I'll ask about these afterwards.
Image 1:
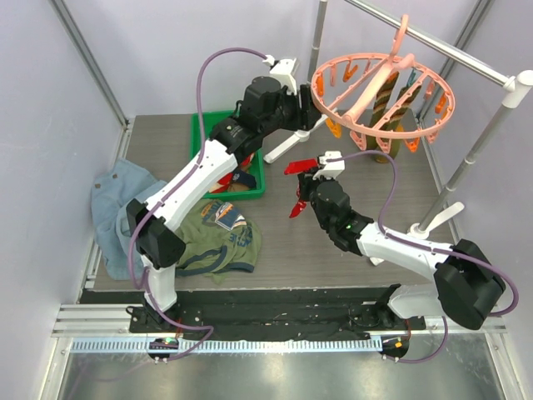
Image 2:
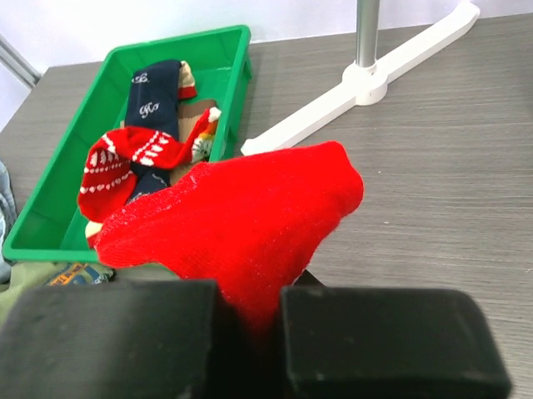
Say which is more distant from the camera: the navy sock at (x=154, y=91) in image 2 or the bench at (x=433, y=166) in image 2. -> The navy sock, by depth.
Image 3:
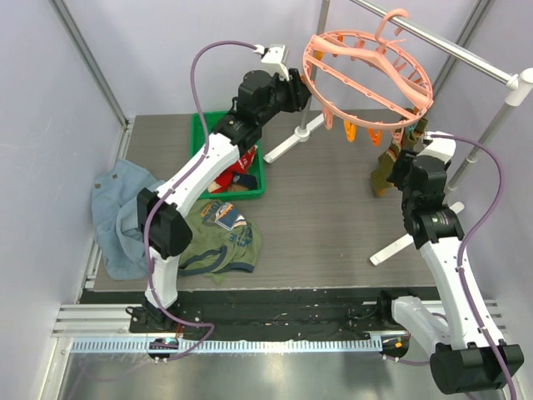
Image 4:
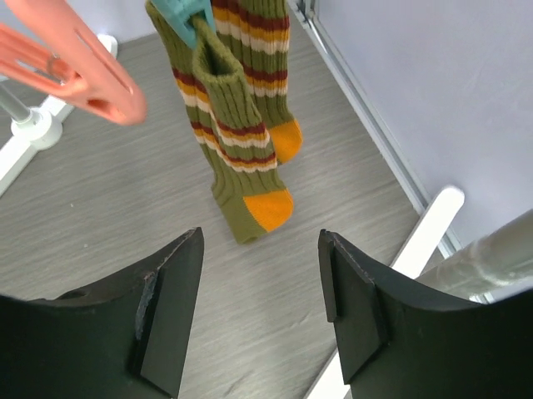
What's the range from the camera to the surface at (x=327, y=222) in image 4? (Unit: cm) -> Roughly 42 centimeters from the viewpoint.
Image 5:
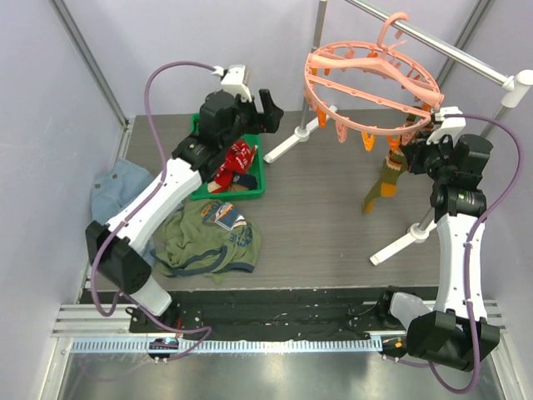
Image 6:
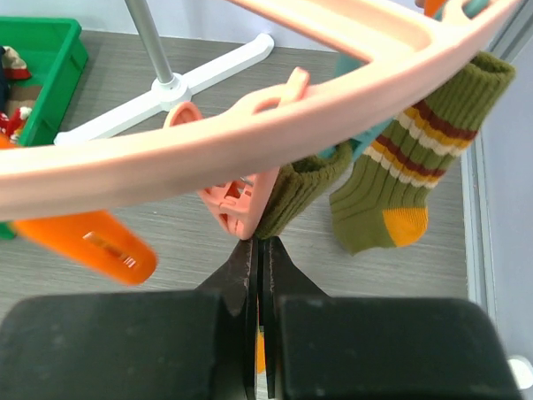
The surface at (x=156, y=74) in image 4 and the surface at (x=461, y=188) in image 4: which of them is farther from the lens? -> The surface at (x=156, y=74) in image 4.
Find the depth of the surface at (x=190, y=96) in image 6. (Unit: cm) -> It's roughly 55 centimeters from the lens.
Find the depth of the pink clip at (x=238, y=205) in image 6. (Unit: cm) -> About 11 centimeters.
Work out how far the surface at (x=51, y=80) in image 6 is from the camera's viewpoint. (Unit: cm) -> 51 centimeters from the camera.
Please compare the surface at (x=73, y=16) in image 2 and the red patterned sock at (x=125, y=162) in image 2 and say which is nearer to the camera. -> The red patterned sock at (x=125, y=162) in image 2, I think.
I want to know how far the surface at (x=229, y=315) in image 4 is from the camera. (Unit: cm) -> I'd say 38 centimeters.
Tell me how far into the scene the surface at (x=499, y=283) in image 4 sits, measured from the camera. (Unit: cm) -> Approximately 14 centimeters.
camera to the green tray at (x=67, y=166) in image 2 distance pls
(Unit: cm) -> The camera is 44 centimeters from the green tray at (x=67, y=166) in image 2.
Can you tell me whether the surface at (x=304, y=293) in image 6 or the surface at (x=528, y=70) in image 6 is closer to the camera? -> The surface at (x=304, y=293) in image 6 is closest.
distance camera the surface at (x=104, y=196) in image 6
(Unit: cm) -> The depth is 6 centimeters.
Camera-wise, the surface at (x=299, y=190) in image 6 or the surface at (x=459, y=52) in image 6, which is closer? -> It's the surface at (x=459, y=52) in image 6.
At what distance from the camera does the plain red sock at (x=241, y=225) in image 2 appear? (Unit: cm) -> I'd say 10 centimeters.
